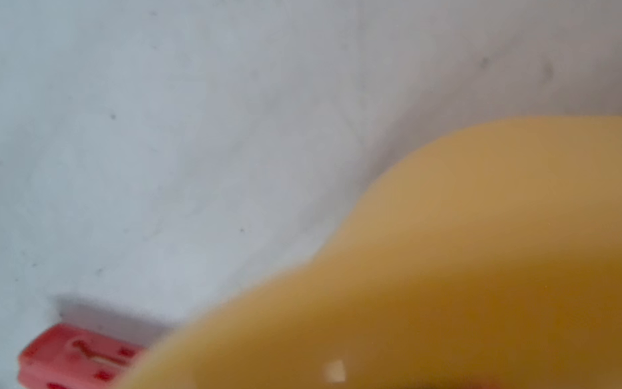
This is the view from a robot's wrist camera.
From the viewpoint of this shot, is point 87,79 under 20 centimeters away?
Answer: yes
From the viewpoint of this shot, is point 178,93 under 20 centimeters away?
Answer: yes
From the viewpoint of this shot, is point 395,19 under 10 centimeters away?
Answer: yes
